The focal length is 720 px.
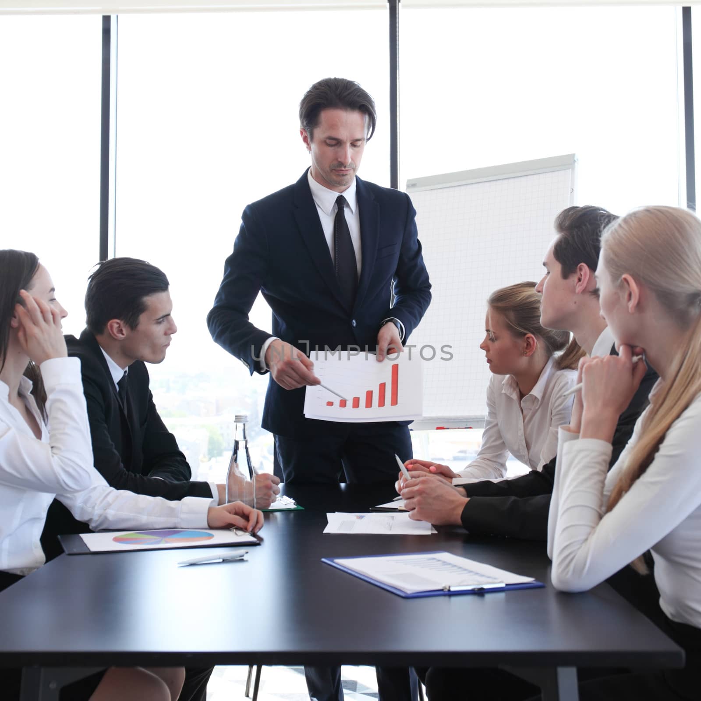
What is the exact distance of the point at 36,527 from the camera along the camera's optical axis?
145 cm

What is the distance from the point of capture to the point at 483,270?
3406 millimetres

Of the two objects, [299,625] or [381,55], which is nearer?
[299,625]

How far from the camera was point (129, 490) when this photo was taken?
1.66 meters

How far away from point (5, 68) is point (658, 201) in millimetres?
3455

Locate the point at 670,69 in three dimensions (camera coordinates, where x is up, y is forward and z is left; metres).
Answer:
(1.44, 3.68, -1.64)

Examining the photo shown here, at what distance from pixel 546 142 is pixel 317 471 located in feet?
7.51

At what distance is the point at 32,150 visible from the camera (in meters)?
3.76

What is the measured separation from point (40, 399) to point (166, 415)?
2.01 meters

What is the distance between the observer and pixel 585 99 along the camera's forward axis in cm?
363

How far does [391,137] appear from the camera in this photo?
363 cm

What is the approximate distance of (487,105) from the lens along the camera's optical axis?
367 centimetres

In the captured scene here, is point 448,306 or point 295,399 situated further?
point 448,306

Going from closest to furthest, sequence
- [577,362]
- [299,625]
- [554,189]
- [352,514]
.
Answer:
[299,625], [352,514], [577,362], [554,189]

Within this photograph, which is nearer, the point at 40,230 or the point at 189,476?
the point at 189,476

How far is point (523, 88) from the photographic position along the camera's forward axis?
12.0 ft

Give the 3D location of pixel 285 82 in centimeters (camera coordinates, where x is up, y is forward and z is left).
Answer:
(140, 374, 34)

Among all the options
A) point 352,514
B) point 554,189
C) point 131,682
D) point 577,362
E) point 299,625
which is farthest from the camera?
point 554,189

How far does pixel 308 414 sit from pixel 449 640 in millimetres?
1260

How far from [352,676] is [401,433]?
1055 millimetres

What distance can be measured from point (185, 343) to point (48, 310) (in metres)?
2.09

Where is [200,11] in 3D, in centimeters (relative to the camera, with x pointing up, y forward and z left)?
(172, 362, 76)

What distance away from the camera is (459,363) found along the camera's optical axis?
11.2 ft
